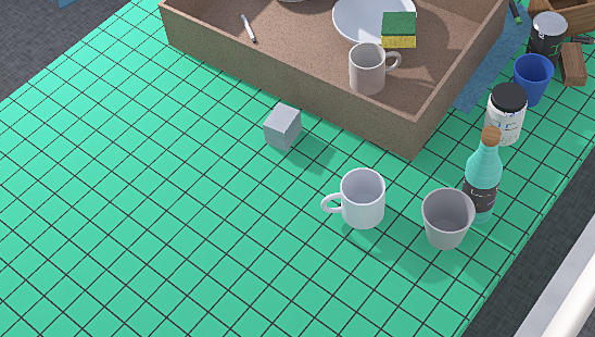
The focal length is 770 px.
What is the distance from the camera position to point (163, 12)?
1.591 meters

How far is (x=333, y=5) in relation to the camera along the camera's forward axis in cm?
170.9

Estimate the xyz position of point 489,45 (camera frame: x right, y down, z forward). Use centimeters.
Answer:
(39.7, -25.5, 158.2)

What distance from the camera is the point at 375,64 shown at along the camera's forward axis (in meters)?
1.575

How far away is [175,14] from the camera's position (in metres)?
1.569

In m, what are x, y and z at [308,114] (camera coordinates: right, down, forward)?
(0.023, -0.108, 1.544)

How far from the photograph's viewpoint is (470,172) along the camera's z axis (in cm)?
126.8

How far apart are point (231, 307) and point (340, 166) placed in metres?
0.338

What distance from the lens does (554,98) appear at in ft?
4.995

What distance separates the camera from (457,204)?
4.399 feet

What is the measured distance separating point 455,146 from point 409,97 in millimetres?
145

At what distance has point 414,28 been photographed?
4.941 ft

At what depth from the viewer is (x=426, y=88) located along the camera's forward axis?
155.5 cm

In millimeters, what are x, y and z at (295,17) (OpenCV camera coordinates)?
(-4, -332, 1696)

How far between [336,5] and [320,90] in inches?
10.79

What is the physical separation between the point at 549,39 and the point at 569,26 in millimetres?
147
